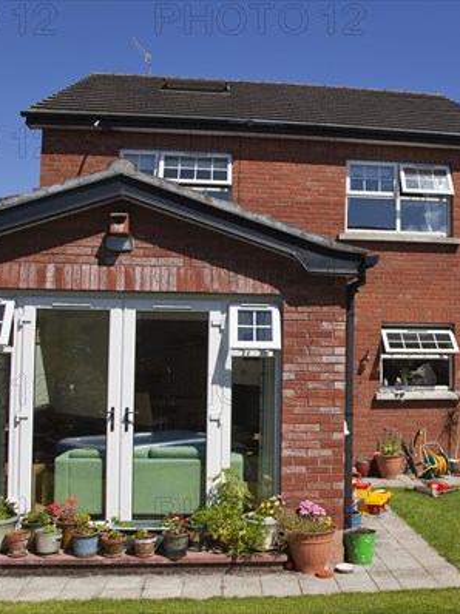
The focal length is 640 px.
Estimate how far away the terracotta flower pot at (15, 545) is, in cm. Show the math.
Opposite edges: (17, 529), (17, 558)
True span ≈ 27.7 cm
Apparent span = 558 - 529 = 29 px
Distance = focal length * true span / apparent span = 640 * 27.7 / 29 = 611.3 cm
